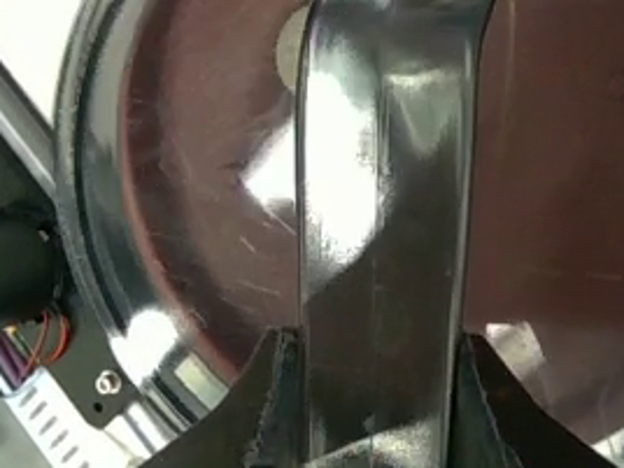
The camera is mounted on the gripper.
the surface at 601,317 distance to camera: 17.4 centimeters.
farther one between the surface at 534,168 and the surface at 511,445: The surface at 534,168.
the surface at 615,220 z distance from camera: 16.9 centimeters.
camera depth of the surface at 287,462: 10.4 centimeters.
